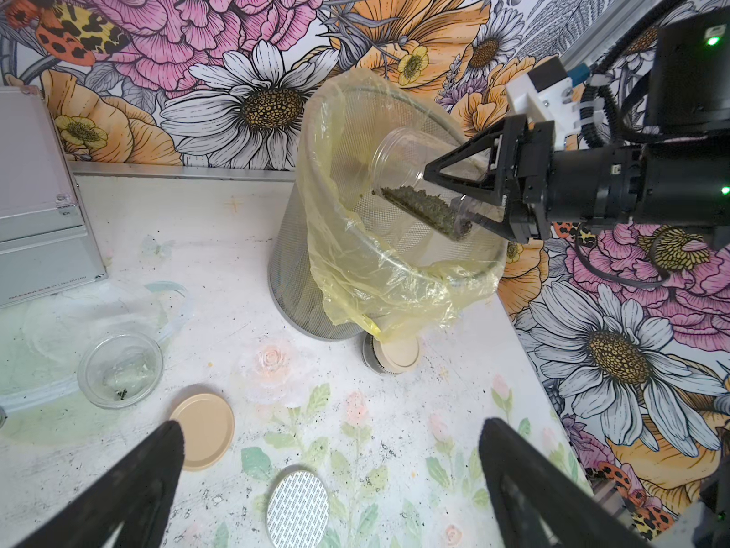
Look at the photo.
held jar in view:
Yes.
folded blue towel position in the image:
Folded blue towel not found.
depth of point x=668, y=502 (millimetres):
632
